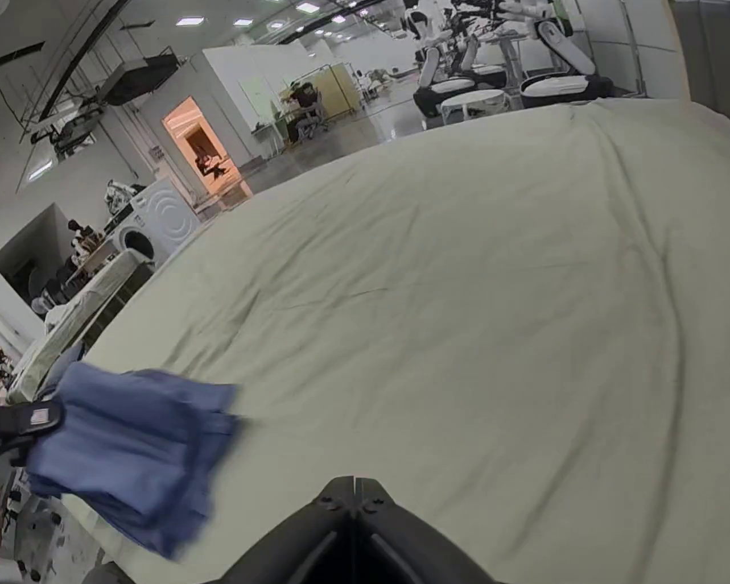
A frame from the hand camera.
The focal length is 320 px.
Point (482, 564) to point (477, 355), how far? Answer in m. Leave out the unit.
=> 0.149
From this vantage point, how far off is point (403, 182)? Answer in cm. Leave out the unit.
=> 60.0
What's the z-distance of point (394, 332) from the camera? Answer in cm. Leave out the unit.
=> 29.2
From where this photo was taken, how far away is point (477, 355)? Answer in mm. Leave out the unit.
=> 236
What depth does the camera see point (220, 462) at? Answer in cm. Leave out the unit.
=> 24.7
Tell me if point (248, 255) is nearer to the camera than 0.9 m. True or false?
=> True.
